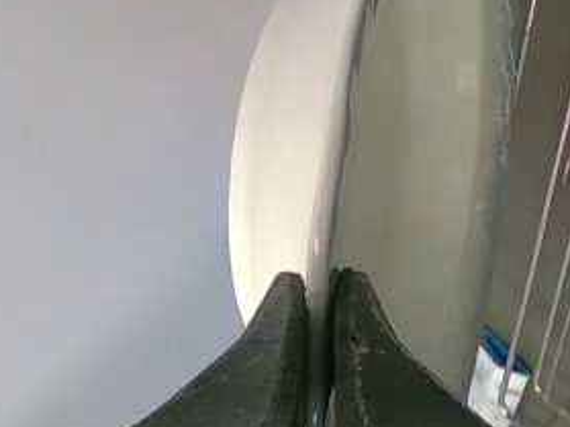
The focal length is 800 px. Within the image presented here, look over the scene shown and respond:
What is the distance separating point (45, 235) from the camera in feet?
1.82

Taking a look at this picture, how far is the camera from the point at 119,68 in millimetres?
513

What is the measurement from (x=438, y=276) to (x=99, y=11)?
322 mm

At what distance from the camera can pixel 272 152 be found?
0.16m

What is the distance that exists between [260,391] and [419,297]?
14.5 cm

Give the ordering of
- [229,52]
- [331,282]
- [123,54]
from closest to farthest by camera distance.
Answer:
1. [331,282]
2. [123,54]
3. [229,52]

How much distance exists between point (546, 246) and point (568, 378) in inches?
3.62

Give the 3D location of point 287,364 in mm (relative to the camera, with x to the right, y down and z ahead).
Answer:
(0, 19, 100)

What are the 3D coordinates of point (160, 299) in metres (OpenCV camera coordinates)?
(-0.100, 0.069, 0.661)

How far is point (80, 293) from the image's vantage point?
23.71 inches

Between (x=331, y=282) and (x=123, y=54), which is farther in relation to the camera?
(x=123, y=54)

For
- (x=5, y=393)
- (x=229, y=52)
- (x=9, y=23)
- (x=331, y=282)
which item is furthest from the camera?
(x=5, y=393)

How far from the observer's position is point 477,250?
24.6 centimetres

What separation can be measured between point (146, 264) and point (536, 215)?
1.021 feet

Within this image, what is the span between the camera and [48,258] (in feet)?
1.86

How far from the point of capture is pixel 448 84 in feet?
0.73

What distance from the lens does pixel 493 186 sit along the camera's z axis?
246mm

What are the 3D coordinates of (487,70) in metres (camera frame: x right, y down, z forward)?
(0.059, -0.042, 0.229)

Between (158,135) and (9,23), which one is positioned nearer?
(9,23)

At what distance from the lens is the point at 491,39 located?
224mm

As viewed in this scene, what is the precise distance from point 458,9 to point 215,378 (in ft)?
0.49

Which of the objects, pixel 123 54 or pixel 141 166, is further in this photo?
pixel 141 166
